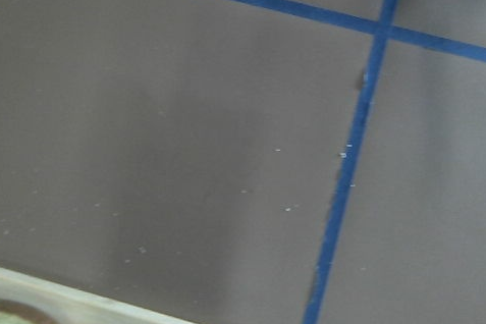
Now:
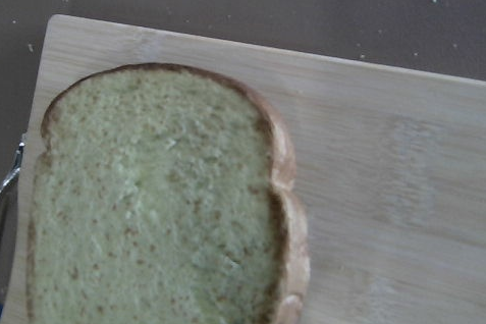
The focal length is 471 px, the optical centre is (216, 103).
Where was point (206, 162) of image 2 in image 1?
out of view
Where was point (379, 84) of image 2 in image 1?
[91, 312]
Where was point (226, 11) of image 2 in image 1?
[19, 252]
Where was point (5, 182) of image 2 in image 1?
out of view
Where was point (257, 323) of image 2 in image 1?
out of view
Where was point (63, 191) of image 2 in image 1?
out of view
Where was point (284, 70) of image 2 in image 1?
[44, 299]
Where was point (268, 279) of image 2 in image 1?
out of view
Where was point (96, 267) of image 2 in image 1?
out of view
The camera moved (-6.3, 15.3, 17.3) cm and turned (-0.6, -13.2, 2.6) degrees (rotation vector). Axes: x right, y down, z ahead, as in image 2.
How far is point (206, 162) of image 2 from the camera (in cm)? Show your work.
Match in image 1: out of view, so can't triangulate
Depth by eye ≈ 14.6 cm
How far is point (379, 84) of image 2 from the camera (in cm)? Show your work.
Match in image 1: (91, 312)
Lens distortion: small
Without the rotation = (91, 312) rotated by (0.6, 13.2, -2.6) degrees = (212, 303)
Disparity in y = 303 - 84 = 219 px
Pixels from centre = 303 - 103 = 200 px
Depth = (focal length × move down - pixels from centre × move ahead) / disparity = (471 × 15.3 - 200 × 17.3) / 219 = (7206.3 - 3460) / 219 = 3746.3 / 219 = 17.1 cm
